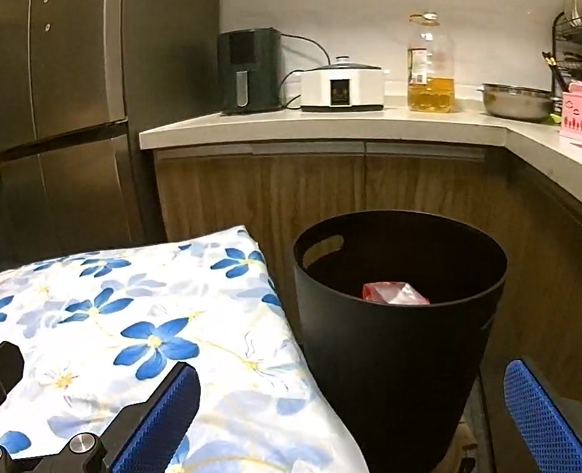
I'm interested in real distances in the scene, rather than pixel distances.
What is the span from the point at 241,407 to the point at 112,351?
0.163 meters

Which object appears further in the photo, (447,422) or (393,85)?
(393,85)

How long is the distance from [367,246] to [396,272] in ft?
0.179

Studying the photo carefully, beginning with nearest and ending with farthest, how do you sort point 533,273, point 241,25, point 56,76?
point 533,273 → point 56,76 → point 241,25

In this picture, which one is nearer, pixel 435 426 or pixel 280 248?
pixel 435 426

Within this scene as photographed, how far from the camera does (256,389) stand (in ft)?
0.999

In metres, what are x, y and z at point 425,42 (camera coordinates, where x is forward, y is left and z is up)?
(1.013, -0.395, 0.619)

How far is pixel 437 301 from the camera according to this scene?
463mm

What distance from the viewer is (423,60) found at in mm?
1027

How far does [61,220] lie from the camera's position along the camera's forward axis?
1068 mm

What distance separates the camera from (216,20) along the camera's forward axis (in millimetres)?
1329

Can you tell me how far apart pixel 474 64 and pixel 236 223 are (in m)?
1.016

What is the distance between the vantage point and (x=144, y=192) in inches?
41.25

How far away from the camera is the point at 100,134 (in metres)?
0.920

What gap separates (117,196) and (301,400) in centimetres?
87.7

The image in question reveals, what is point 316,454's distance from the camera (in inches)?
9.12

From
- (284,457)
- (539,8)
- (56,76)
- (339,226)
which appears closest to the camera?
(284,457)

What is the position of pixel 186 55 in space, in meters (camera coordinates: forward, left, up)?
(1.180, 0.384, 0.629)

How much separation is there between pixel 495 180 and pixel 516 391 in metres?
0.854

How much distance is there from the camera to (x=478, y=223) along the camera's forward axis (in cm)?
85.9

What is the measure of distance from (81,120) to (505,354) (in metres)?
1.253

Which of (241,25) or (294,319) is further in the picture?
(241,25)

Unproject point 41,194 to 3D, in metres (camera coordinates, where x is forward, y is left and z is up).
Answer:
(1.056, 0.845, 0.152)
